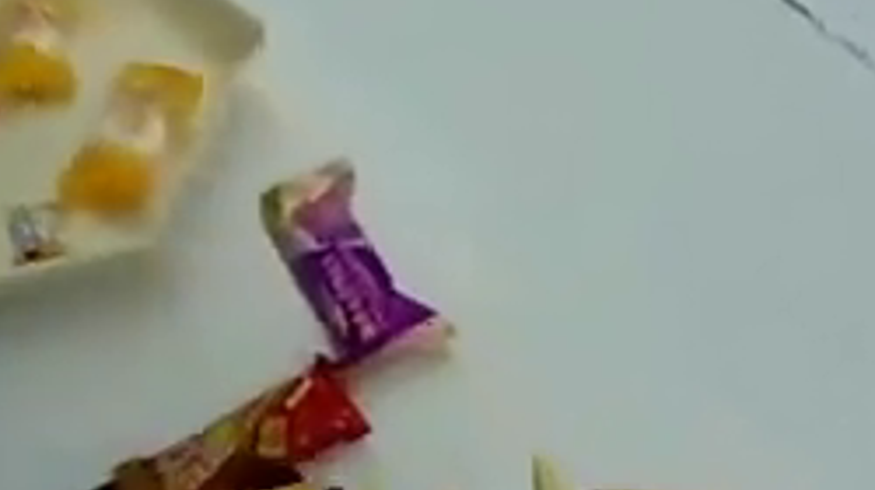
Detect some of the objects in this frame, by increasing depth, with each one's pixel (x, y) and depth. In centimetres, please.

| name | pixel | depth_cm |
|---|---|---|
| purple candy wrapper | [313, 225] | 26.3 |
| orange wrapped candy | [152, 106] | 29.4 |

